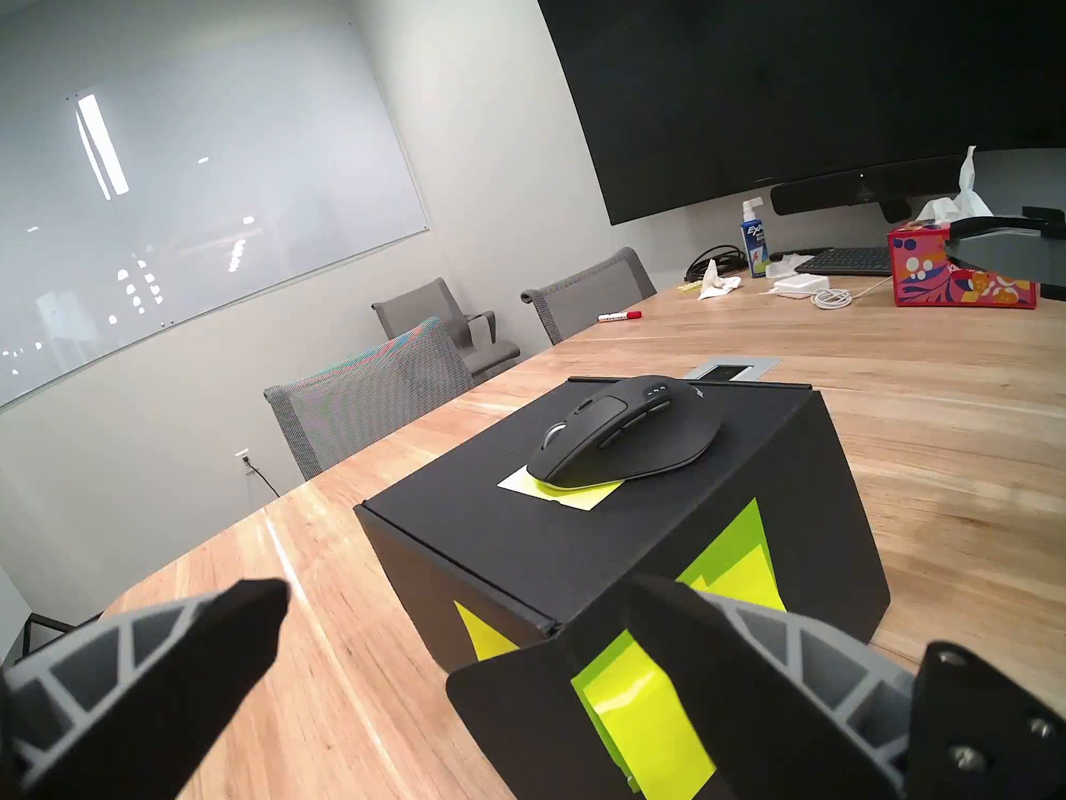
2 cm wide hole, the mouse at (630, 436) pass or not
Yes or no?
No
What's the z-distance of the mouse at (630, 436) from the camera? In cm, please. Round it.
27 cm from the camera.
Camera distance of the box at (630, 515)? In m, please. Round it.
Maybe 0.23 m.
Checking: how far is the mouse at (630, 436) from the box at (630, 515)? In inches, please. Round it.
Around 2 in, point to point.
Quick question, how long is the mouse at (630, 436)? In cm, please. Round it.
It measures roughly 9 cm.
